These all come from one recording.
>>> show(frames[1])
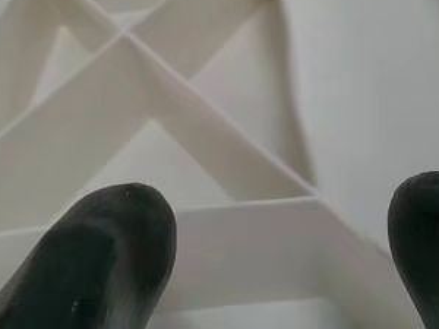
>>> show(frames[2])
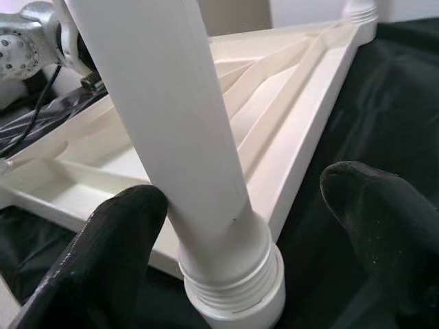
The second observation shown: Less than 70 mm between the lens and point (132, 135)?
No
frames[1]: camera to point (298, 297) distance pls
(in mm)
Somewhere near 127 mm.
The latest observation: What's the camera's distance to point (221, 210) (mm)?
Approximately 97 mm.
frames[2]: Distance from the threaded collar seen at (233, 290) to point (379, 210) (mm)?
Approximately 63 mm.
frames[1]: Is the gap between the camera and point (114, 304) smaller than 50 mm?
No
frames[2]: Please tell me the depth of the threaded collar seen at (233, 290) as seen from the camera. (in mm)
I'd say 107 mm.
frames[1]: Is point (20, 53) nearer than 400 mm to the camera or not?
Yes
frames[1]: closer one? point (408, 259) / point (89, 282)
point (89, 282)
